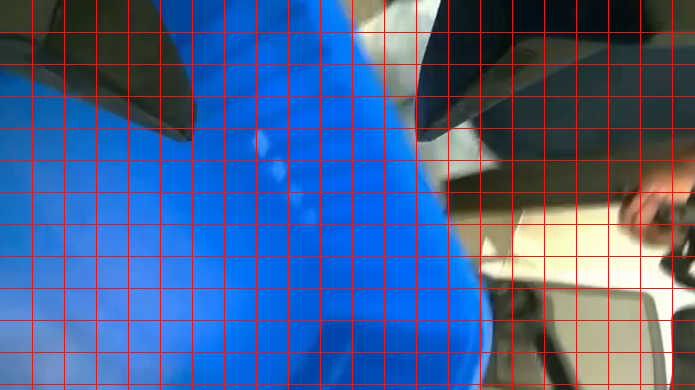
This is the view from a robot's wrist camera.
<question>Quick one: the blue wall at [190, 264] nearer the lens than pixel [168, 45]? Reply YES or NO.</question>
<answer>NO</answer>
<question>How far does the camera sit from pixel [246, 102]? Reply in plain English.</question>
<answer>Maybe 349 mm.</answer>
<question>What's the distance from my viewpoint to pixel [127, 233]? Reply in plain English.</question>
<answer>I'd say 324 mm.</answer>
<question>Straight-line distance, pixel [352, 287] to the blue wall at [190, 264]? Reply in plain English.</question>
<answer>Estimated: 178 mm.</answer>
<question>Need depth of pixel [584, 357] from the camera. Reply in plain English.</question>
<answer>Depth: 1632 mm.</answer>
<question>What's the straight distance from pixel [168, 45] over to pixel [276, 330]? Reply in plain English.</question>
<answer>I'd say 392 mm.</answer>
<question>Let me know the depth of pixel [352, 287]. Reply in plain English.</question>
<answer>Estimated at 439 mm.</answer>
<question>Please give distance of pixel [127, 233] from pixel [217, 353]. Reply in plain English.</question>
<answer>Around 148 mm.</answer>
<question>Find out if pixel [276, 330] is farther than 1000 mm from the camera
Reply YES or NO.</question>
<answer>NO</answer>
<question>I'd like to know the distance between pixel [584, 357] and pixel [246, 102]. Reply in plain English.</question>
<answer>Looks like 1855 mm.</answer>
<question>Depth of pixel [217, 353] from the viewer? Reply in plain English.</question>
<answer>Depth: 376 mm.</answer>
